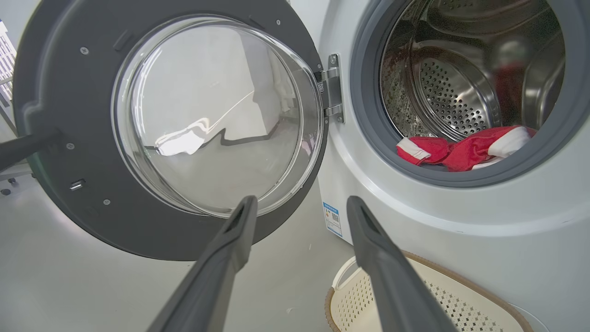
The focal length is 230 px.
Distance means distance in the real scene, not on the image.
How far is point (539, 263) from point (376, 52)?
0.44 m

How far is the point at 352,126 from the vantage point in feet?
1.67

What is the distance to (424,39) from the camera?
63.3cm

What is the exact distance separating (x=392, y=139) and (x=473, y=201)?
0.19 meters

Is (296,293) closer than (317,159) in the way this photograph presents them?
No

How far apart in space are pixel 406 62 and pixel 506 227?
22.21 inches

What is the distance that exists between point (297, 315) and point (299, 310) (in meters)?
0.01

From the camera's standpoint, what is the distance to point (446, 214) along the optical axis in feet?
1.35

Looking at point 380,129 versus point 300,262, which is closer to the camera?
point 380,129

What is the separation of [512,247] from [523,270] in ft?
0.14

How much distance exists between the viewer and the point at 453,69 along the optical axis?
61.6 cm

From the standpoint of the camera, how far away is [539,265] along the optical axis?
1.007 feet

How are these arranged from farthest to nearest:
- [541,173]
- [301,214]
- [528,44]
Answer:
[301,214]
[528,44]
[541,173]

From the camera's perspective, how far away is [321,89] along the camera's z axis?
0.47 meters

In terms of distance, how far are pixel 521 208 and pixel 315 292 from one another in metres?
0.48

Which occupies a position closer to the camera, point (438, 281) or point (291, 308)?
point (438, 281)

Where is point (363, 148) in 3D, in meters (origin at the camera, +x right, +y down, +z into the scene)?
(0.154, -0.078, 0.506)

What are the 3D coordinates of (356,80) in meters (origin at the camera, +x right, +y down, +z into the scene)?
(0.122, -0.203, 0.443)

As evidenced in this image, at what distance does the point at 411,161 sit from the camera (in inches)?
17.09

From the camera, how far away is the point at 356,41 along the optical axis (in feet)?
1.34

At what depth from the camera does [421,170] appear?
1.369 ft

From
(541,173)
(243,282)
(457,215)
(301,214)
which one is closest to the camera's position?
(541,173)

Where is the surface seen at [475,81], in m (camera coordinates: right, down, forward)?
(0.481, -0.269, 0.585)
